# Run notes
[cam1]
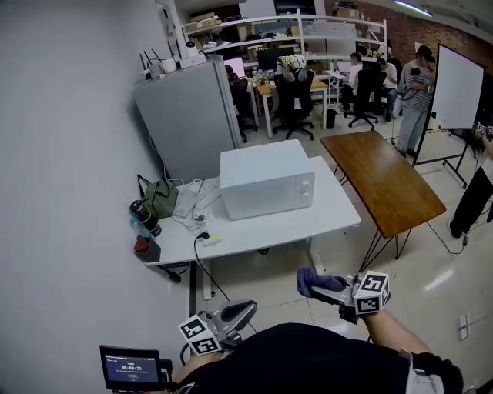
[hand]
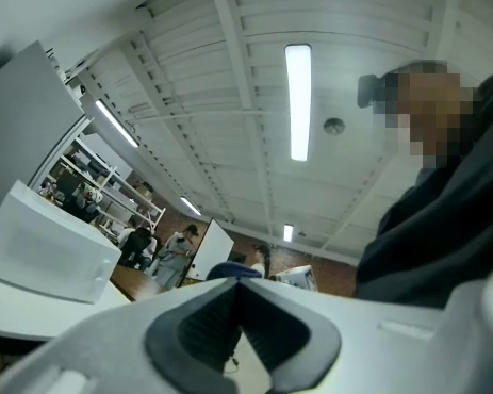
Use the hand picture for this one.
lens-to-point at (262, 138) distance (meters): 2.11
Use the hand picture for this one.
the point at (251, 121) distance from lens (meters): 1.73
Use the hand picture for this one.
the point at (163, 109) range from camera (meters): 2.04
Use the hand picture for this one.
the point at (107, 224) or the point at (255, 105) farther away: point at (107, 224)
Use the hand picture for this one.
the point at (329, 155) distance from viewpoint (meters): 1.96
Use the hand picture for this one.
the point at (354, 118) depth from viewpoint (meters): 1.43
